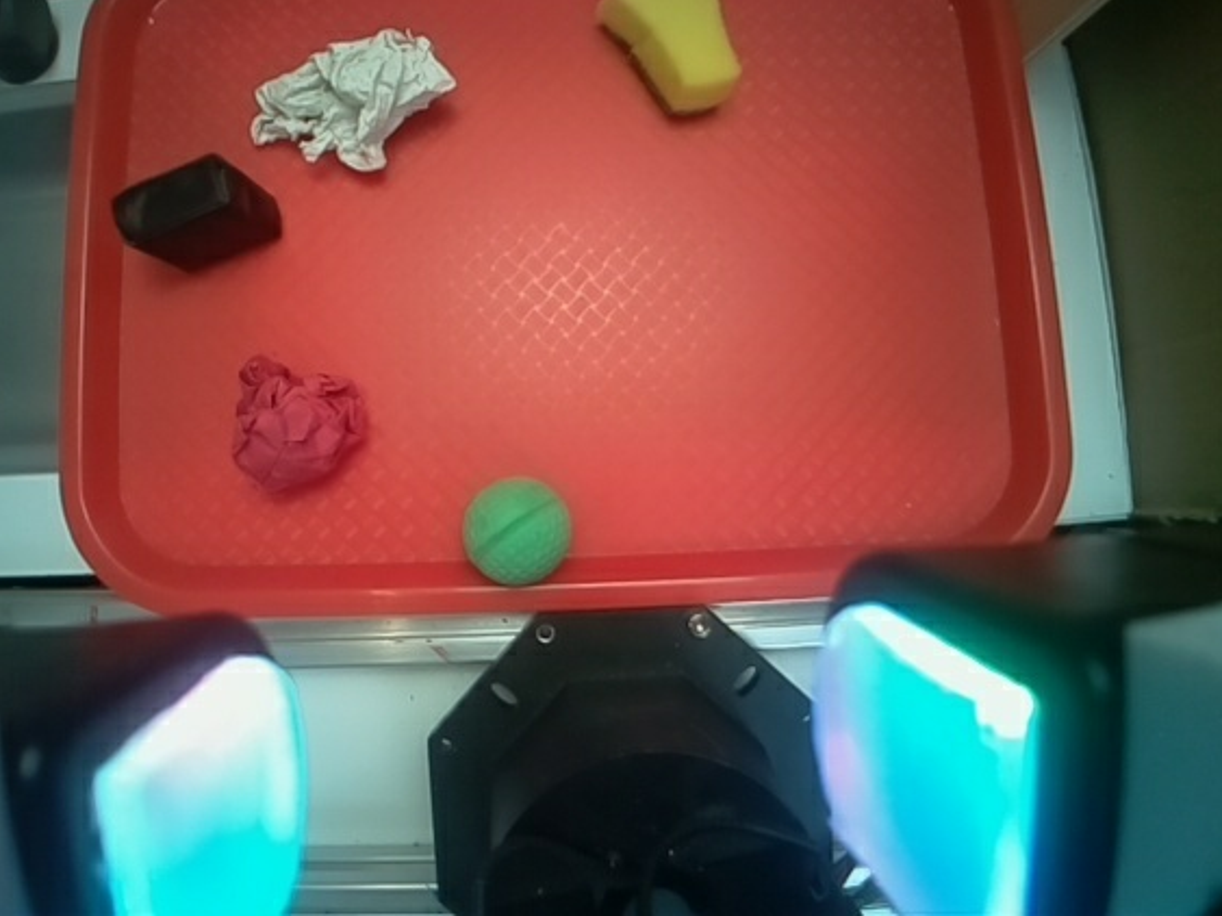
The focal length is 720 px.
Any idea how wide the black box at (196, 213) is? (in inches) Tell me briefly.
From the image, the width of the black box at (196, 213) is estimated at 2.1 inches.
